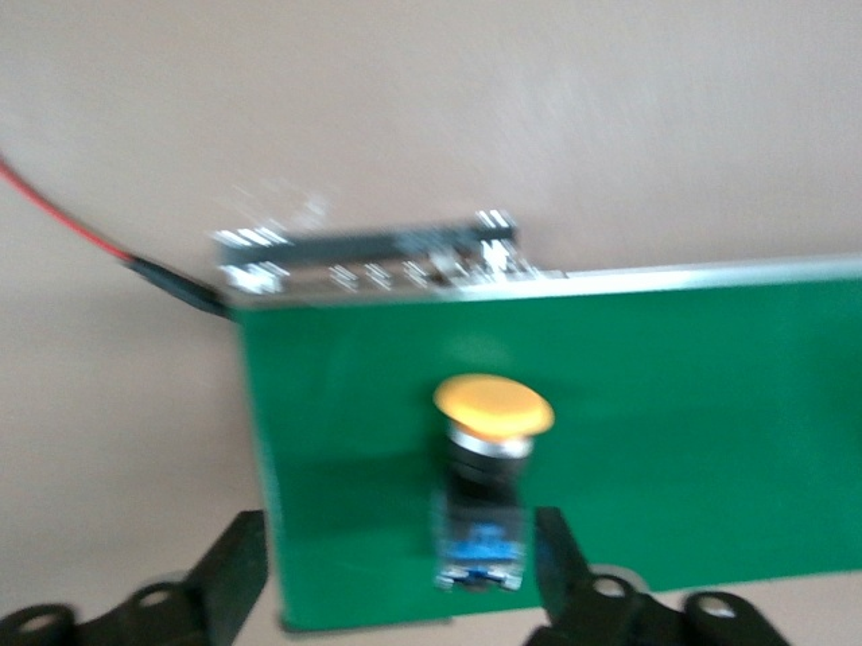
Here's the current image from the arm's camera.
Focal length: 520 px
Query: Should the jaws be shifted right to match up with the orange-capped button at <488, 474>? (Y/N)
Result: Y.
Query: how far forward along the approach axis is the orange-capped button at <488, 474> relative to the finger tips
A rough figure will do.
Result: 2 inches.
